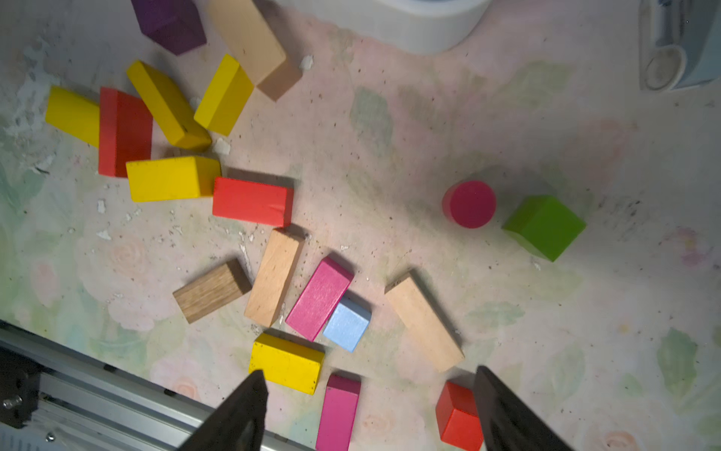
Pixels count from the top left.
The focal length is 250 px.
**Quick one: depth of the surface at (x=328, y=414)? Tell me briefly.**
Looking through the camera, the surface at (x=328, y=414) is about 8.4in away.

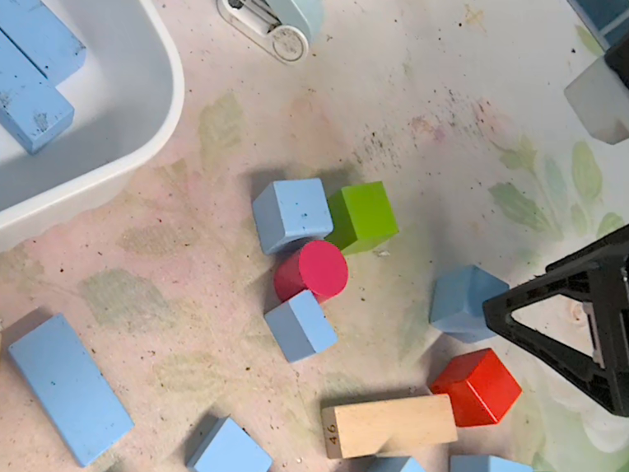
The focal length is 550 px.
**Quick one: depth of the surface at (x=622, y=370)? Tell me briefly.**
Looking through the camera, the surface at (x=622, y=370) is about 9.9in away.

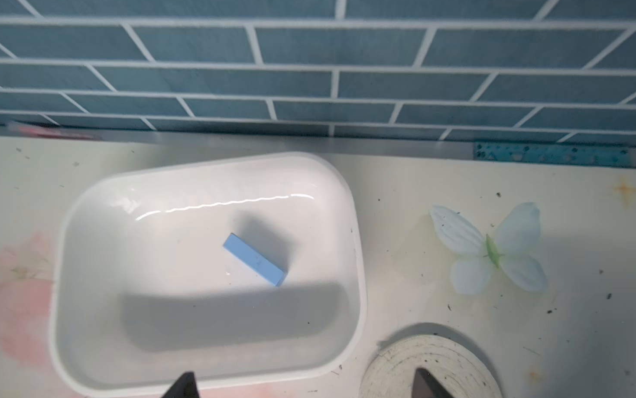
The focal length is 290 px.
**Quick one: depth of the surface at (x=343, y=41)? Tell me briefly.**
Looking through the camera, the surface at (x=343, y=41) is about 8.8in away.

